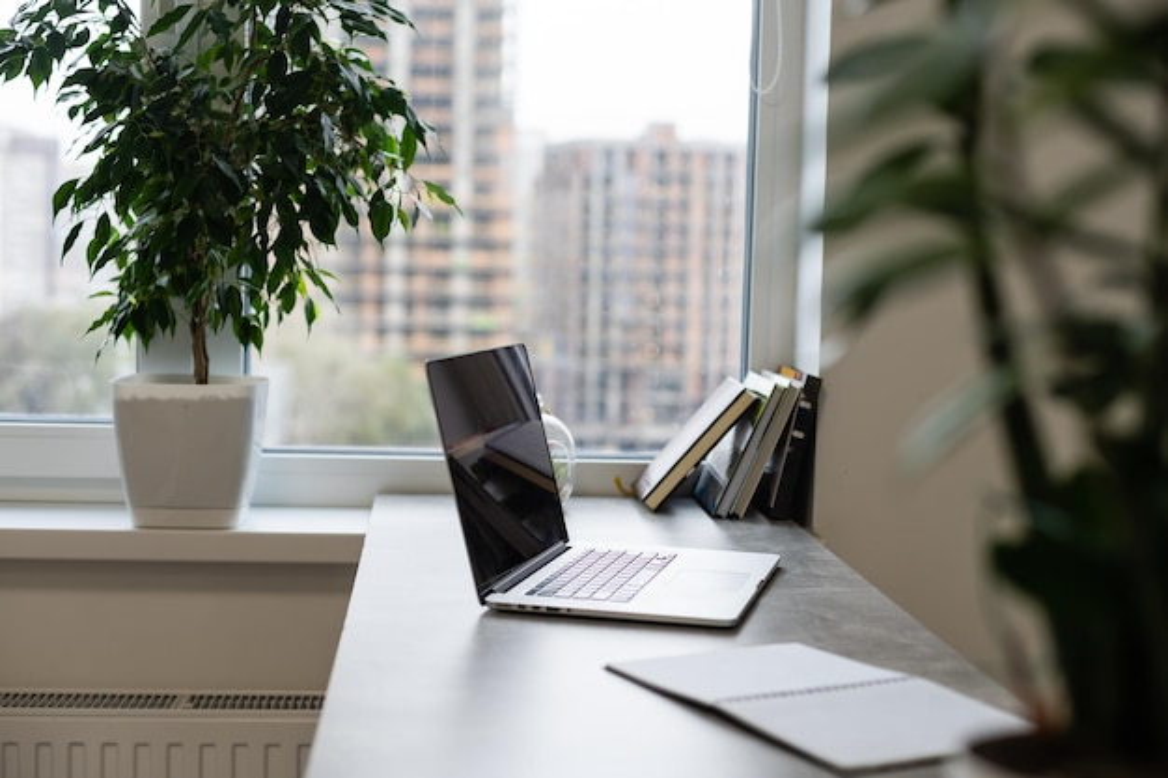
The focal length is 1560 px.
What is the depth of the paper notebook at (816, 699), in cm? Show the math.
Endpoints: (609, 665), (1026, 725)
True size: about 35.6 cm
Size in the image = sqrt((1026 - 609)^2 + (725 - 665)^2) = 421 px
Distance = focal length * true size / size in the image = 1560 * 35.6 / 421 = 131.9 cm
